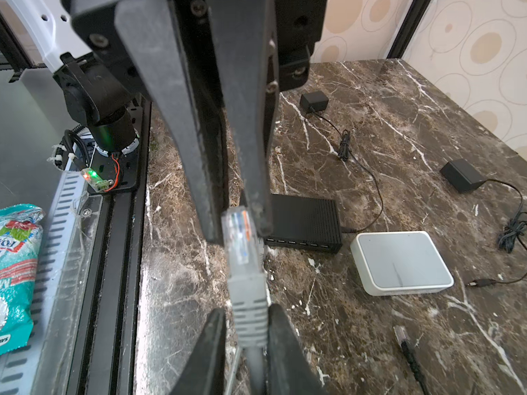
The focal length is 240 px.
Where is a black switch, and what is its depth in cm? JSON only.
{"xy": [305, 223], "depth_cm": 31.7}
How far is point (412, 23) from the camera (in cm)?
66.2
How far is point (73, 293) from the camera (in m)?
0.27
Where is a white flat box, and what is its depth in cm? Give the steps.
Position in the image: (402, 263)
Edges: (355, 265), (443, 260)
Apparent size = √((443 - 355)² + (265 - 260)²) = 88 px
Physical size ≈ 11.0 cm
Depth = focal length × physical size / apparent size = 240 × 11.0 / 88 = 30.0 cm
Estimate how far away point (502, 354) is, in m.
0.26
